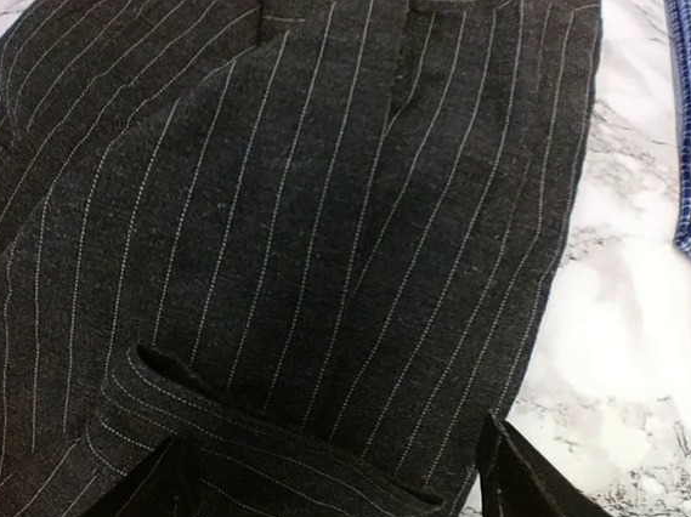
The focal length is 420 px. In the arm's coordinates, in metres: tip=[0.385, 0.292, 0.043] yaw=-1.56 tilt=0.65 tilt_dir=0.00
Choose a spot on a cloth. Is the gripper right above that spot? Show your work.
Cloth: pixel (334, 483)
Where the gripper would land: (328, 452)
Offset right in the picture ≈ 0.001 m
Offset up in the picture ≈ -0.010 m
Picture right, in the arm's axes = (cos(yaw), sin(yaw)) = (cos(-1.56), sin(-1.56)) = (0.011, -1.000)
Picture up, in the arm's axes = (-sin(yaw), cos(yaw)) = (1.000, 0.011)
Move = offset right × picture right + offset up × picture up = 0.001 × (0.011, -1.000) + (-0.010) × (1.000, 0.011) = (-0.010, -0.001) m
Goal = tip + move = (0.385, 0.292) + (-0.010, -0.001) = (0.375, 0.291) m
Distance to move = √((-0.010)² + (-0.001)²) = 0.010 m
Lined up (within 0.02 m)? 0.010 < 0.02, so yes
